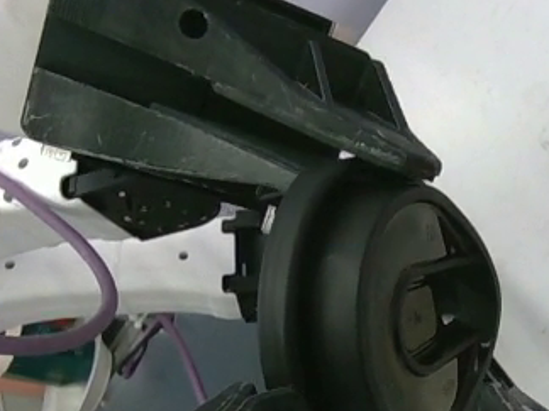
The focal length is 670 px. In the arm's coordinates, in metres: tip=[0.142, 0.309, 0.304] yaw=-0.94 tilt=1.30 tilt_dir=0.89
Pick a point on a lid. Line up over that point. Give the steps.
Lid: pixel (380, 325)
Spot straight below the gripper: (365, 366)
Error right in the picture ≈ -0.002 m
Error up in the picture ≈ 0.010 m
Picture right, in the arm's axes = (cos(yaw), sin(yaw)) = (cos(-0.94), sin(-0.94)) = (0.590, -0.808)
Picture up, in the arm's axes = (-sin(yaw), cos(yaw)) = (0.808, 0.590)
Move = error right * picture right + error up * picture up = -0.002 * (0.590, -0.808) + 0.010 * (0.808, 0.590) = (0.007, 0.008) m
New position = tip + move = (0.142, 0.309) + (0.007, 0.008) = (0.149, 0.317) m
Distance to move = sqrt(0.007^2 + 0.008^2) = 0.011 m
Already lined up (within 0.02 m)? 0.011 < 0.02, so yes
